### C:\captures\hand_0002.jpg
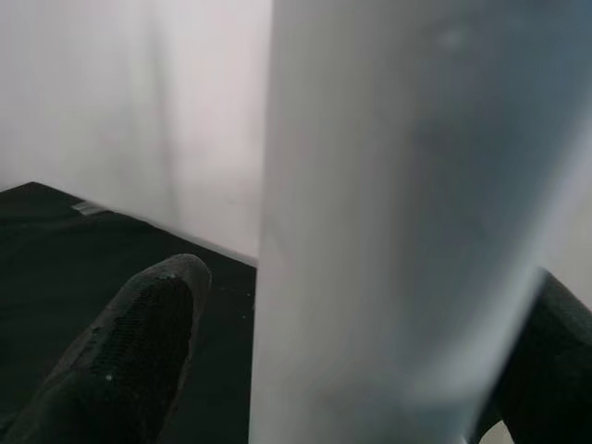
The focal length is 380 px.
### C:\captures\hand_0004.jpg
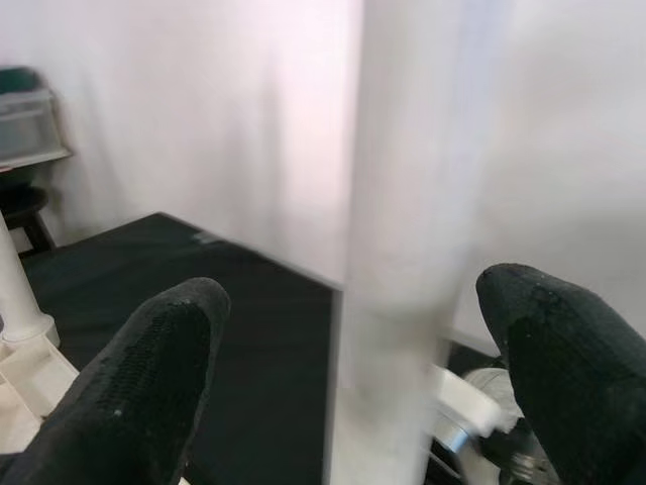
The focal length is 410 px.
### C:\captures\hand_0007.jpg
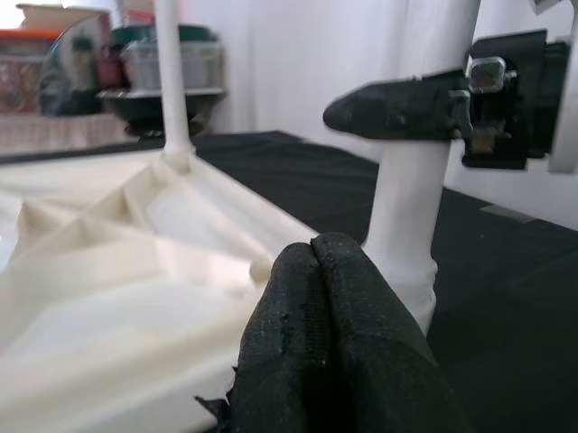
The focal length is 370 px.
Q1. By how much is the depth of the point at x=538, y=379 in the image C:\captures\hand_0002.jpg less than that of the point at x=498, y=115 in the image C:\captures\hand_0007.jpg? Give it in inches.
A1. 3.1 inches

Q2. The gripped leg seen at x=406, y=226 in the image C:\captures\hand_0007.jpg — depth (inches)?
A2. 7.5 inches

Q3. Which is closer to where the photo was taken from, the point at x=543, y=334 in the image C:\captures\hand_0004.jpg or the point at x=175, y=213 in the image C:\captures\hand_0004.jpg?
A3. The point at x=543, y=334 in the image C:\captures\hand_0004.jpg

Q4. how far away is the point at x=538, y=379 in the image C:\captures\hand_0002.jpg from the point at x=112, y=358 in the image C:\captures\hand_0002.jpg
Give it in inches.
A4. 3.0 inches

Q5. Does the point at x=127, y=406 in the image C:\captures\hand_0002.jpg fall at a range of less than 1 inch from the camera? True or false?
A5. False

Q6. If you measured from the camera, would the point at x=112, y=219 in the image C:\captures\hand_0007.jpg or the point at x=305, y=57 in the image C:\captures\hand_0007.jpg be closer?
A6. The point at x=112, y=219 in the image C:\captures\hand_0007.jpg

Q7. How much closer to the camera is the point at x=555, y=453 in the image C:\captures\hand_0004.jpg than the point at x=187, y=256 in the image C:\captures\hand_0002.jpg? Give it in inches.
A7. 1.0 inches

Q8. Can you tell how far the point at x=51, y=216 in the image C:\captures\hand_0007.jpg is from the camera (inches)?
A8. 13.4 inches

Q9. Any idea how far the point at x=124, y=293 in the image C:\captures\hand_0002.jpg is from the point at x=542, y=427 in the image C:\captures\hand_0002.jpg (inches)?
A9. 3.3 inches

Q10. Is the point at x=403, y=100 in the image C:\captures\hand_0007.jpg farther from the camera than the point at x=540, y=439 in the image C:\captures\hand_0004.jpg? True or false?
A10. True

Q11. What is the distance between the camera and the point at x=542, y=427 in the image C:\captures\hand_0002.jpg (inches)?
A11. 2.6 inches

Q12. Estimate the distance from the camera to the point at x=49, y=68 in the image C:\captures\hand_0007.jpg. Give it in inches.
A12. 41.5 inches

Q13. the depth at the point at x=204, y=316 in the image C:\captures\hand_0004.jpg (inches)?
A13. 3.3 inches

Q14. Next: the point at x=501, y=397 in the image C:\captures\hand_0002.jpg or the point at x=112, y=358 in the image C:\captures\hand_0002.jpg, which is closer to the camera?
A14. The point at x=112, y=358 in the image C:\captures\hand_0002.jpg

